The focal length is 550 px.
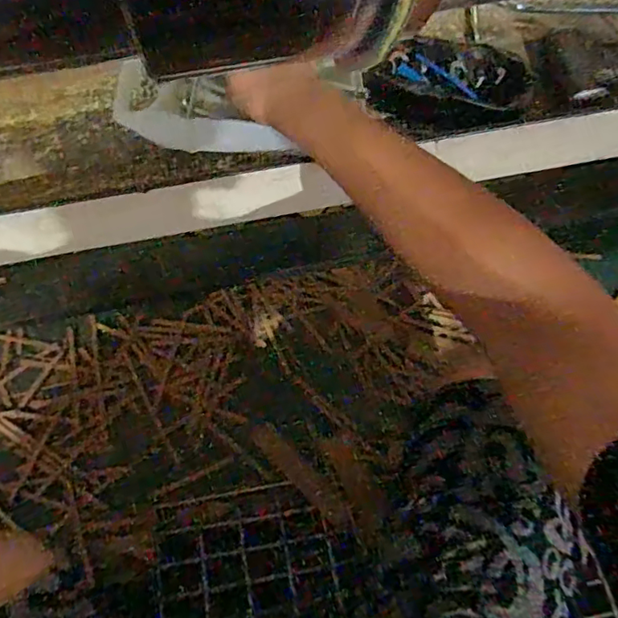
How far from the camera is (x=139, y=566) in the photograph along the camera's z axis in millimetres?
813

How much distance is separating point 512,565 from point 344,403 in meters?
0.342

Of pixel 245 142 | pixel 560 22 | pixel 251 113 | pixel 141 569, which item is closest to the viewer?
pixel 251 113

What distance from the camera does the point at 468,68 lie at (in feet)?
1.755

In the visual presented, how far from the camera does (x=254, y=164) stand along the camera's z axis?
51.5 centimetres

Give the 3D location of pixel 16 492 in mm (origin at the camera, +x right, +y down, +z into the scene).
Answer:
(-423, 253, 822)

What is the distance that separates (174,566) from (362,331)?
406 mm

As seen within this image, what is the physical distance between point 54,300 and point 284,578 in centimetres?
51.3

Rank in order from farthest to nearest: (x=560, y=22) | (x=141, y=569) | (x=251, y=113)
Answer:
1. (x=141, y=569)
2. (x=560, y=22)
3. (x=251, y=113)

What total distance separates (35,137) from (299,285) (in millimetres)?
472

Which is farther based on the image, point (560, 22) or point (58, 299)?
point (58, 299)

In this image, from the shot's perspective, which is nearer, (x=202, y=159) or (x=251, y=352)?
(x=202, y=159)

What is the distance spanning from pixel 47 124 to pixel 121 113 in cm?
9.5

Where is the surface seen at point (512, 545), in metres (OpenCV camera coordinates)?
(0.174, 0.199, 0.570)

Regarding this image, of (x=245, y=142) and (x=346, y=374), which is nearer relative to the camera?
(x=245, y=142)

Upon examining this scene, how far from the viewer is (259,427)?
87.7cm

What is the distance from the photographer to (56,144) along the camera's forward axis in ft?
1.640

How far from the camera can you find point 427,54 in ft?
1.748

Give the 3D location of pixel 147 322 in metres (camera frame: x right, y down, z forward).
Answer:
(-0.259, 0.017, 0.869)

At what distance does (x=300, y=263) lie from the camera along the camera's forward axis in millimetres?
875

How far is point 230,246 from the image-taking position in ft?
2.882

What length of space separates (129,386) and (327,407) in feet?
0.987

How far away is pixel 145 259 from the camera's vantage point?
865 millimetres
